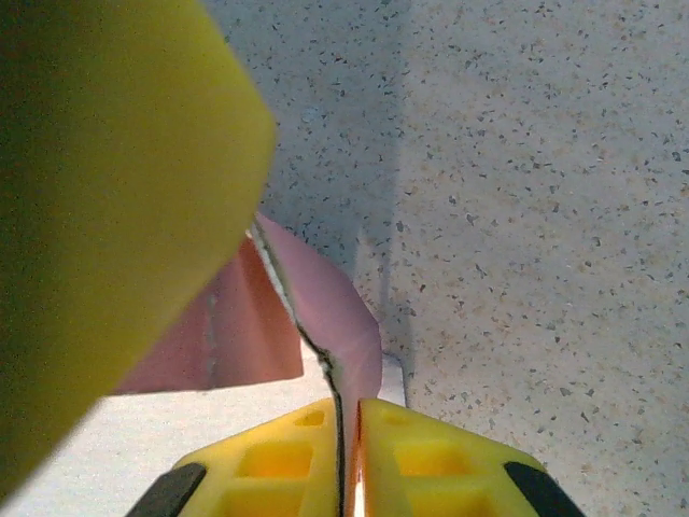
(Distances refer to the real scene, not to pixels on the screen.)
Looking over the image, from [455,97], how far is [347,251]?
0.295ft

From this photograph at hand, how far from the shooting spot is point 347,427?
79 mm

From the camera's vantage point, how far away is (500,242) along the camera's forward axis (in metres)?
0.185

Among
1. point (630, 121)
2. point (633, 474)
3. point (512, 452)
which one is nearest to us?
point (512, 452)

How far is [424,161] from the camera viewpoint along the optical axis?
0.642 ft

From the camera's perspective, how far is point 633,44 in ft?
0.632

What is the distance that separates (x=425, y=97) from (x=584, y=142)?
0.244 feet

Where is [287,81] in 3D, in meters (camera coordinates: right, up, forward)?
(-0.029, 0.091, 0.211)

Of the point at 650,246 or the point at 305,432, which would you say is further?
the point at 650,246

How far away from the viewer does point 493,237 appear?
0.610 feet

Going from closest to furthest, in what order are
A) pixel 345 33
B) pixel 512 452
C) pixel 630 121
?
pixel 512 452, pixel 630 121, pixel 345 33

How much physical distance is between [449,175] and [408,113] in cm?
3.6

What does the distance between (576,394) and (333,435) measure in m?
0.141

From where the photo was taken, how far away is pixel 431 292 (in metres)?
0.185

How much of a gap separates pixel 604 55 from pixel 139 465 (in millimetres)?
284

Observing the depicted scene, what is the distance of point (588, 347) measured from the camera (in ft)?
0.570

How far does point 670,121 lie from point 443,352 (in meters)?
0.144

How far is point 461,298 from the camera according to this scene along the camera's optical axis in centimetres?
18.3

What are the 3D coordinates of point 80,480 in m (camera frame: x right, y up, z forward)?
(-0.121, -0.099, 0.190)

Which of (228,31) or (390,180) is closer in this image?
(390,180)

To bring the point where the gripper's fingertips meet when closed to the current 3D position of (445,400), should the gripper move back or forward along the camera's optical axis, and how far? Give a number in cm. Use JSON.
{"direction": "forward", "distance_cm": 8.4}

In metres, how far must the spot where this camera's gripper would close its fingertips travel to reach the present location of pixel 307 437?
0.023

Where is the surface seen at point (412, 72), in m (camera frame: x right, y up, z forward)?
(0.032, 0.092, 0.204)

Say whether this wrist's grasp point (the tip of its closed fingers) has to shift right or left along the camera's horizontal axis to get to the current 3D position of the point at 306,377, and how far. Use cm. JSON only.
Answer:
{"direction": "left", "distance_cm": 1.9}

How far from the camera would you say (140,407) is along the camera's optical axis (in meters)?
0.191

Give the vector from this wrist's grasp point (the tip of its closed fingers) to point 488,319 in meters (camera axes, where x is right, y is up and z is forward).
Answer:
(0.060, 0.010, 0.088)

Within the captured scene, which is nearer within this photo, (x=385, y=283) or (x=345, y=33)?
(x=385, y=283)
